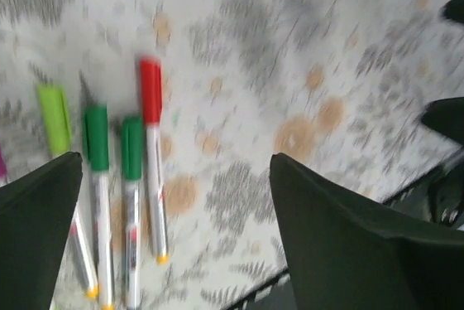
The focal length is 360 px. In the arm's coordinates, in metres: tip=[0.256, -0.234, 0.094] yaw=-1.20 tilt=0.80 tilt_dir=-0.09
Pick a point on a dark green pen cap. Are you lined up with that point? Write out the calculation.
Dark green pen cap: at (131, 127)
Where the gripper would land if lowered straight down: (123, 126)
Error right in the image ≈ 0.004 m
Error up in the image ≈ -0.001 m
Image right, in the arm's axes = (cos(yaw), sin(yaw)) = (cos(-1.20), sin(-1.20)) = (0.362, -0.932)
Image up, in the arm's axes = (-sin(yaw), cos(yaw)) = (0.932, 0.362)
Move = error right · image right + error up · image up = 0.004 · (0.362, -0.932) + (-0.001) · (0.932, 0.362) = (0.001, -0.004) m
New position = tip + move = (0.256, -0.234) + (0.001, -0.004) = (0.257, -0.238) m
Distance to move = √(0.001² + (-0.004)²) = 0.004 m
Lined up (within 0.02 m)? 0.004 < 0.02, so yes
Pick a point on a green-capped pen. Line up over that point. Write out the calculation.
Green-capped pen: at (51, 94)
Where the gripper would land if lowered straight down: (123, 126)
Error right in the image ≈ -0.042 m
Error up in the image ≈ 0.022 m
Image right, in the arm's axes = (cos(yaw), sin(yaw)) = (cos(-1.20), sin(-1.20)) = (0.362, -0.932)
Image up, in the arm's axes = (-sin(yaw), cos(yaw)) = (0.932, 0.362)
Move = error right · image right + error up · image up = -0.042 · (0.362, -0.932) + 0.022 · (0.932, 0.362) = (0.005, 0.047) m
New position = tip + move = (0.256, -0.234) + (0.005, 0.047) = (0.261, -0.187) m
Distance to move = √(0.005² + 0.047²) = 0.047 m
Lined up to begin with (within 0.02 m)? 0.047 ≥ 0.02, so no
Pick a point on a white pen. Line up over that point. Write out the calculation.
White pen: at (151, 74)
Where the gripper would land if lowered straight down: (123, 126)
Error right in the image ≈ 0.016 m
Error up in the image ≈ 0.031 m
Image right, in the arm's axes = (cos(yaw), sin(yaw)) = (cos(-1.20), sin(-1.20)) = (0.362, -0.932)
Image up, in the arm's axes = (-sin(yaw), cos(yaw)) = (0.932, 0.362)
Move = error right · image right + error up · image up = 0.016 · (0.362, -0.932) + 0.031 · (0.932, 0.362) = (0.035, -0.004) m
New position = tip + move = (0.256, -0.234) + (0.035, -0.004) = (0.291, -0.238) m
Distance to move = √(0.035² + (-0.004)²) = 0.035 m
Lined up to begin with (within 0.02 m)? 0.035 ≥ 0.02, so no
